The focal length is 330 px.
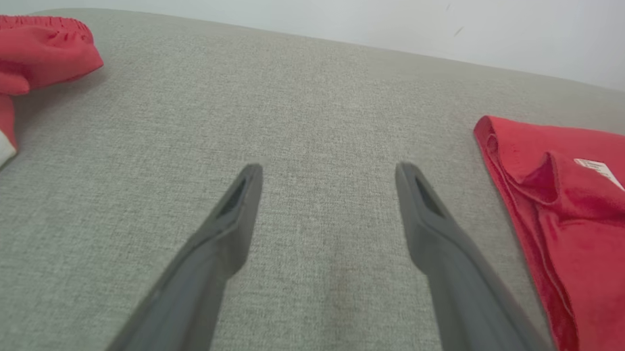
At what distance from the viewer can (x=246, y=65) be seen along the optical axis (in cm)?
29.4

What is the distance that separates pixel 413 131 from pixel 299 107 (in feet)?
0.29

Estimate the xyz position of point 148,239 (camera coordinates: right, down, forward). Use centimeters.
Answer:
(-8.0, 3.1, 16.1)

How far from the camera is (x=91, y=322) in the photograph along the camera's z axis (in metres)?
0.14

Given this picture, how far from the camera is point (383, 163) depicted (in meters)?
0.21

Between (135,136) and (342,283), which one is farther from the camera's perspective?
(135,136)

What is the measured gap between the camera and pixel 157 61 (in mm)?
280

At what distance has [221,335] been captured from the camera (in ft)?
0.45

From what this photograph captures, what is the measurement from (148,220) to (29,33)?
0.14 metres

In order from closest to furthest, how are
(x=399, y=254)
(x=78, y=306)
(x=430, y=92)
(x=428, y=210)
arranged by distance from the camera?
(x=428, y=210), (x=78, y=306), (x=399, y=254), (x=430, y=92)

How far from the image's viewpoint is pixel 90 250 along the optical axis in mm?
154

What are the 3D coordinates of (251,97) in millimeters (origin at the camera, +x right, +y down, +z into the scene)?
(-47, -60, 251)

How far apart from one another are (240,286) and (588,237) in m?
0.19

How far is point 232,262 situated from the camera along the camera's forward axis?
0.09 meters

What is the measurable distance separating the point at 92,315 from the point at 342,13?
52.6 cm

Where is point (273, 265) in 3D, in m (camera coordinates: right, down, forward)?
(-0.019, 0.044, 0.160)

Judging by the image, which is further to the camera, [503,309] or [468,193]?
[468,193]

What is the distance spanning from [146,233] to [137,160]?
52 millimetres

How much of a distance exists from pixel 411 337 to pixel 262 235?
85 millimetres

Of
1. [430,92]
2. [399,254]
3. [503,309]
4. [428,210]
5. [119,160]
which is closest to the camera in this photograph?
[503,309]

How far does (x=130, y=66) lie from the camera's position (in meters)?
0.27

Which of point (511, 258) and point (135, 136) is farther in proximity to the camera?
point (135, 136)

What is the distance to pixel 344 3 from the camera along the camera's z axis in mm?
514
